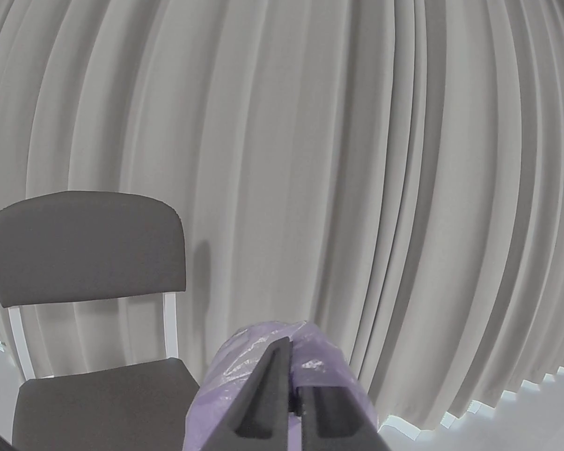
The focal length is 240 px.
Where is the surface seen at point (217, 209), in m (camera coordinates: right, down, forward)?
(-0.151, -0.038, 0.562)

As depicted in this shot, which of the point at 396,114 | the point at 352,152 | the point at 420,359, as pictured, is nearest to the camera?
the point at 396,114

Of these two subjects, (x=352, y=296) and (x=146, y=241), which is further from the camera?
(x=352, y=296)

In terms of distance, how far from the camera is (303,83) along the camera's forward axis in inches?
22.02

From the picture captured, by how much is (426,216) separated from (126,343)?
0.970m

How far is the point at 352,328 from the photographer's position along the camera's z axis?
0.587m

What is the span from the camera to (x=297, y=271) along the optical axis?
58.1 cm

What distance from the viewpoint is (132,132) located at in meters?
0.508

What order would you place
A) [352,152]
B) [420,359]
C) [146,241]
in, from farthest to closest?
[420,359] → [352,152] → [146,241]

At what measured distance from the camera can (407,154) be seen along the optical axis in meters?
0.536

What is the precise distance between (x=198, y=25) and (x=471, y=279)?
1.112 m

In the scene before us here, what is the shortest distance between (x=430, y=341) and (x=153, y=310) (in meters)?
0.878

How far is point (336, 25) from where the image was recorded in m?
0.494

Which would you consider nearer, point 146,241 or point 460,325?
point 146,241

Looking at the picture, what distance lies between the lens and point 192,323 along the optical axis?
26.58 inches

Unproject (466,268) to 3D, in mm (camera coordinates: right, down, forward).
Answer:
(590, 142, 652)

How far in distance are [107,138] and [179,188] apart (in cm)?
23.9

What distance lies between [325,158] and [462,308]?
670mm

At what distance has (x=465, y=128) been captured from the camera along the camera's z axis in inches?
22.92

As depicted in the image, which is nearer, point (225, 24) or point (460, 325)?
point (225, 24)

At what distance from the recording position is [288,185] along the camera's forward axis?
59.4 centimetres

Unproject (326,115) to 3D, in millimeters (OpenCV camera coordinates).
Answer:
(104, -255, 524)

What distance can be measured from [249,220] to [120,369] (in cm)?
45.2
